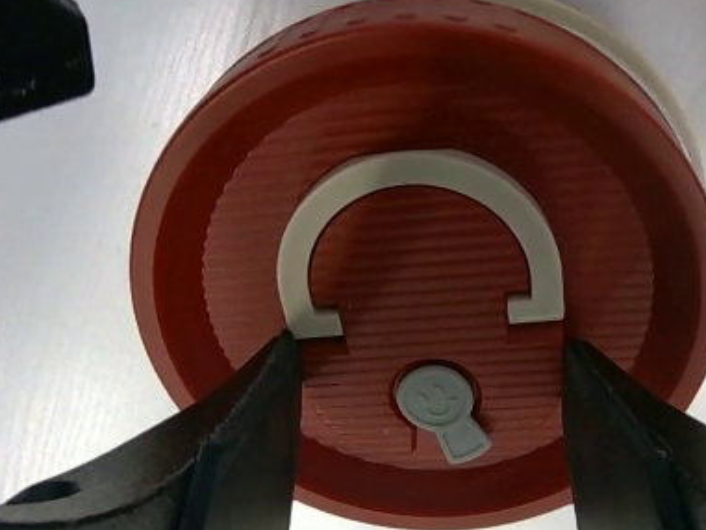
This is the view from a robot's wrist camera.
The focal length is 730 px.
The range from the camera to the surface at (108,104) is 21.5 cm.
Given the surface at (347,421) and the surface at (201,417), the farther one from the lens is the surface at (347,421).
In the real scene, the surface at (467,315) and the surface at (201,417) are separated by 5.7 cm, point to point.
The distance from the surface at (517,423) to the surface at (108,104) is 14.5 cm.
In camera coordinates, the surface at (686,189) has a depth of 11.7 cm.
